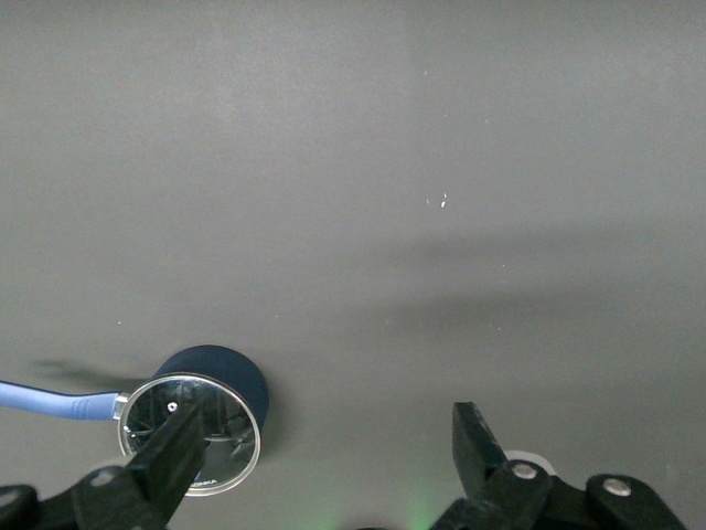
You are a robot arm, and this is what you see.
closest to cam between the spot at pixel 217,108 and the spot at pixel 128,512? -> The spot at pixel 128,512.
closest to cam between the spot at pixel 119,181 and the spot at pixel 639,433? -> The spot at pixel 119,181.
Looking at this photo, what's the depth of the light blue handle seen at 55,399? -> 507 millimetres.
In this picture, how far from the camera is the spot at pixel 501,215? -> 521 millimetres.
